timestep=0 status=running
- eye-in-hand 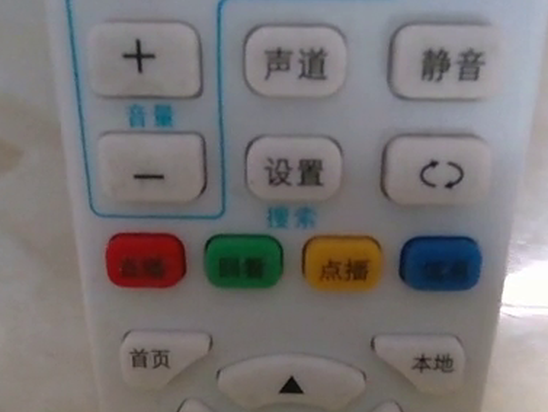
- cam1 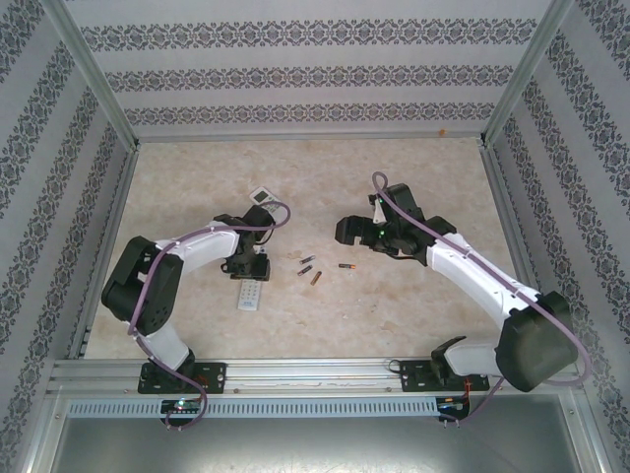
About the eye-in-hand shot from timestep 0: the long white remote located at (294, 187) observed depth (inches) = 2
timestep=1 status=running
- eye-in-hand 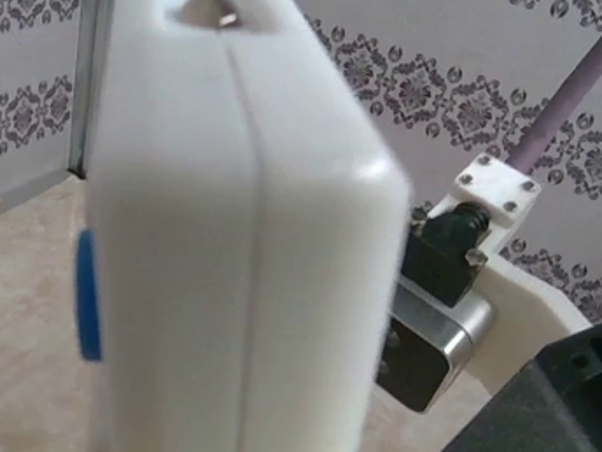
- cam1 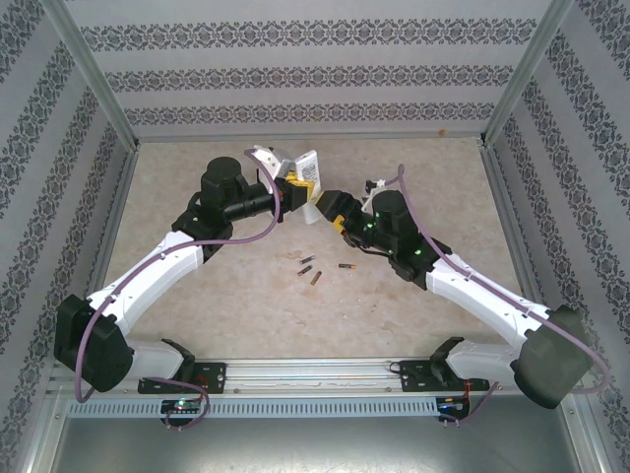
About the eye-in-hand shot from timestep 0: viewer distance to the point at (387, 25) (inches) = 2
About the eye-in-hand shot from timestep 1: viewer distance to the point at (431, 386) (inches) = 8
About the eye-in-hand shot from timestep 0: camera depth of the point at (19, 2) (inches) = 3
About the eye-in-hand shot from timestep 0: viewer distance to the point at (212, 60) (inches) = 2
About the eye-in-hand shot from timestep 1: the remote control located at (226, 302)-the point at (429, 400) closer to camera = remote control located at (226, 302)
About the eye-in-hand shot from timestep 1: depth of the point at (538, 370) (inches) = 5
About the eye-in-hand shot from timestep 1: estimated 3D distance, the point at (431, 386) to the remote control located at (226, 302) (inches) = 7
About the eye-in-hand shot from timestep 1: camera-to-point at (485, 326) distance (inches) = 8
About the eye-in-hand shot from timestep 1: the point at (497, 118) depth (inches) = 26
